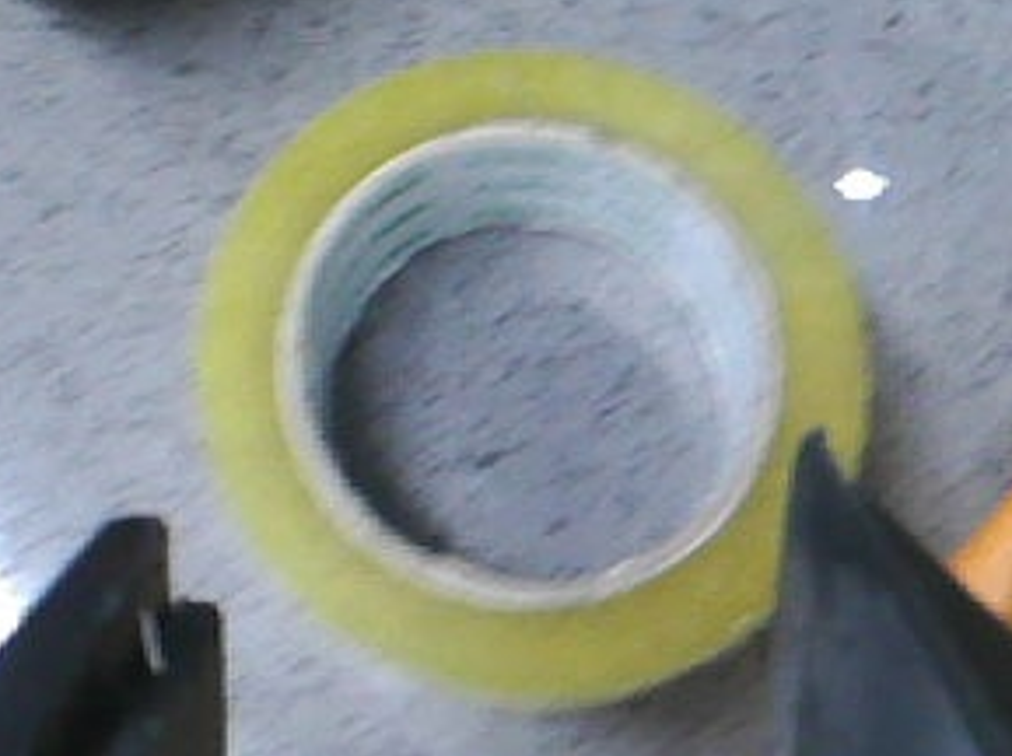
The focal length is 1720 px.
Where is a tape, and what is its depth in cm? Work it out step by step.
Location: (562, 145)
Edges: (370, 646), (685, 92)
Span in pixels = sqrt((685 - 370)^2 + (646 - 92)^2) = 637 px
True span ≈ 10.6 cm
Depth = focal length * true span / span in pixels = 1720 * 10.6 / 637 = 28.6 cm
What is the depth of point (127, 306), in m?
0.336
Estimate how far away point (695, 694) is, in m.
0.309
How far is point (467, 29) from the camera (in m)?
0.356
